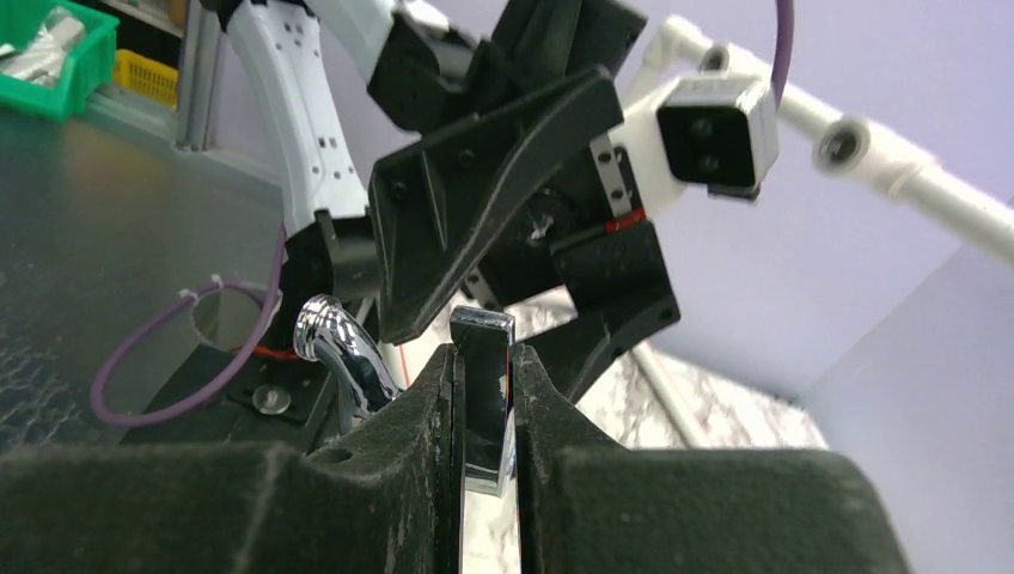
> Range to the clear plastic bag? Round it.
59 centimeters
